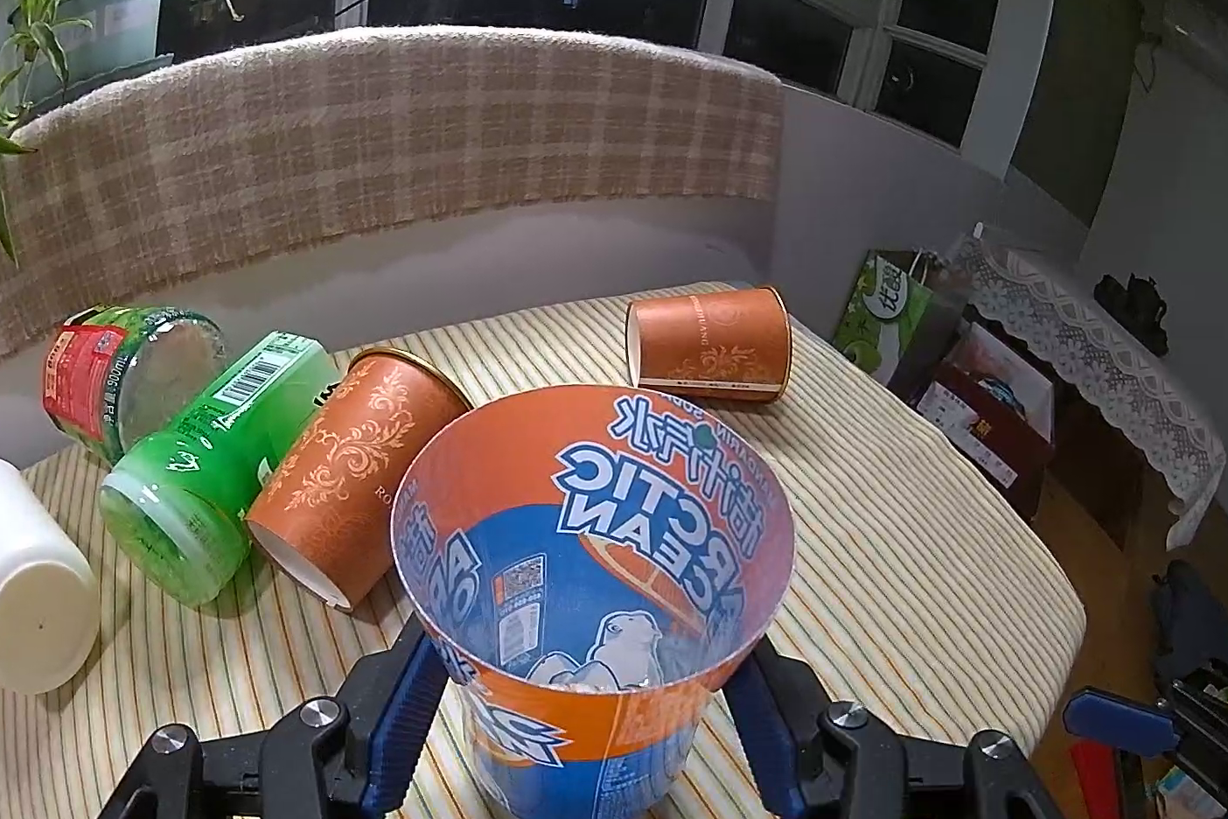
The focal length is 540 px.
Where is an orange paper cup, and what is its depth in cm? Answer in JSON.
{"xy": [708, 344], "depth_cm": 27.5}
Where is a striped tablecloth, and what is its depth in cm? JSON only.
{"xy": [885, 583], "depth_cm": 23.5}
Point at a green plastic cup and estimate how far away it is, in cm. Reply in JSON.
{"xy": [212, 479], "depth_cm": 15.9}
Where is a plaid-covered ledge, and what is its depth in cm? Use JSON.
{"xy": [371, 137], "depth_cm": 25.2}
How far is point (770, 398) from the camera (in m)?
0.299
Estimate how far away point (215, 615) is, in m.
0.176
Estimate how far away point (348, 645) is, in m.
0.181
